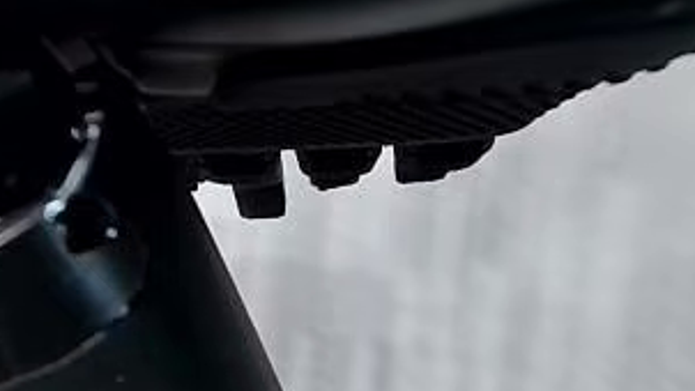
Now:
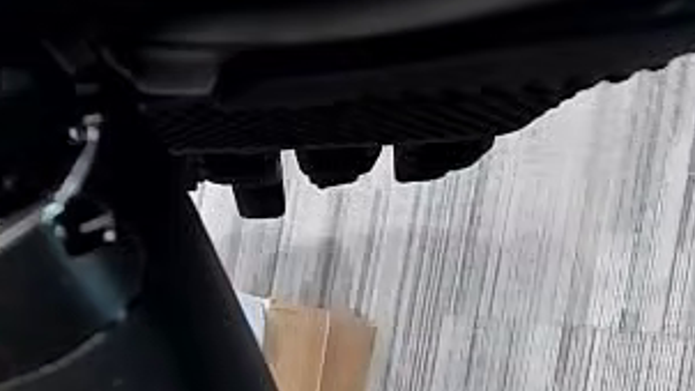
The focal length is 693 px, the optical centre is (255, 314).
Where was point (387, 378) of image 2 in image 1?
hidden
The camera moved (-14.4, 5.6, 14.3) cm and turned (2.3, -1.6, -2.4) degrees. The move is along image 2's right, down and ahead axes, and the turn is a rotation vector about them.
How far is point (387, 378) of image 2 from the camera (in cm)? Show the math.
In image 1: hidden, so can't triangulate
Estimated depth ~ 83.9 cm
